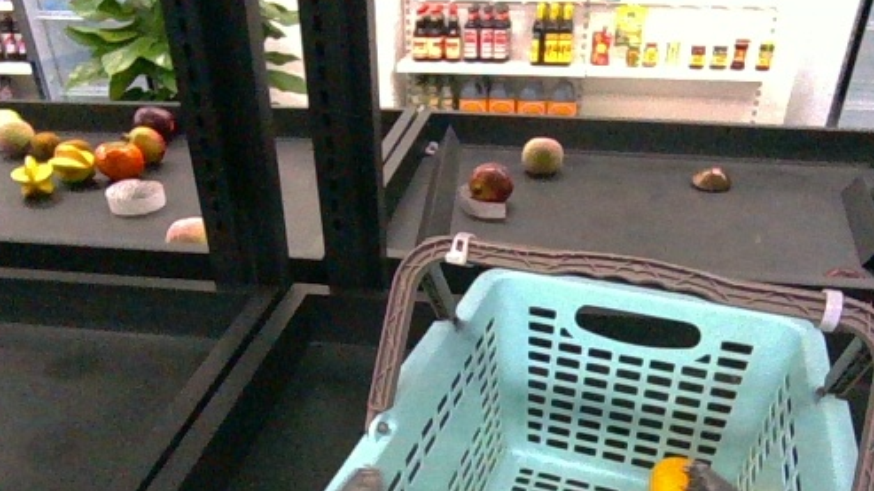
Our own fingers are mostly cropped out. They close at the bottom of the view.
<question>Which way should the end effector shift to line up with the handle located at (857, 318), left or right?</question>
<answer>right</answer>
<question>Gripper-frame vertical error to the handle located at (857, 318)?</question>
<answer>10.5cm down</answer>
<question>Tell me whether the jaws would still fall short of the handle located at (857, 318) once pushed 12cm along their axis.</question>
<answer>yes</answer>
